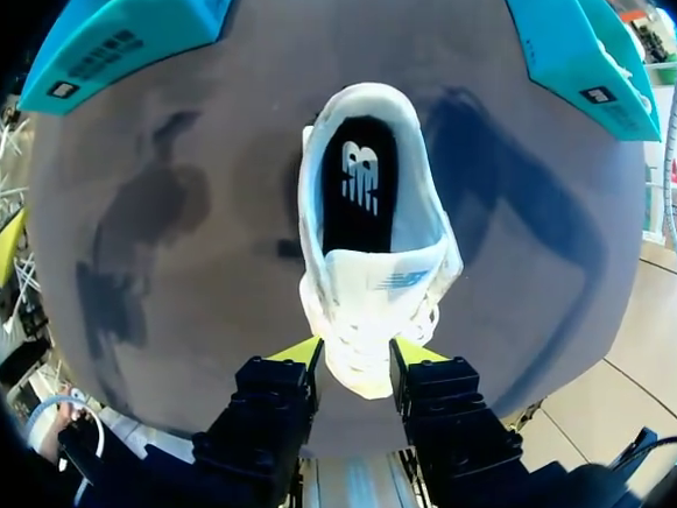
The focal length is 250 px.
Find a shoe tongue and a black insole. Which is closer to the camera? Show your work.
Shoe tongue: pixel (378, 287), depth ≈ 12.7 cm
Black insole: pixel (359, 162), depth ≈ 18.6 cm
Depths: 12.7 < 18.6
Answer: shoe tongue
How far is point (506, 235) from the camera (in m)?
0.268
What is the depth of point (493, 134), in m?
0.237
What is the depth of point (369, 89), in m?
0.107
